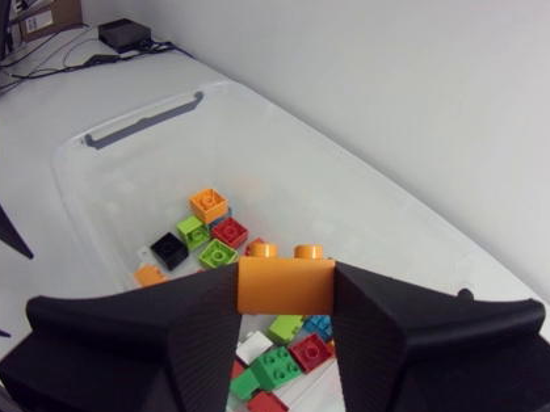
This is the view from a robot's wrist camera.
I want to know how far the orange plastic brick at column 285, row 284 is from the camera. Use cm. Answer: ~9.7 centimeters
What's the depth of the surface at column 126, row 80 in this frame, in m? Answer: ~0.614 meters
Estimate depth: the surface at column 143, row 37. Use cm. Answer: ~74.3 centimeters
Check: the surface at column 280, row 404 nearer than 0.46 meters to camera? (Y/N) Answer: Y
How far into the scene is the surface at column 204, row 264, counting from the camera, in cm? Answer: ~31.4 centimeters
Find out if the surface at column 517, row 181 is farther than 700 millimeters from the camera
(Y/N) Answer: N
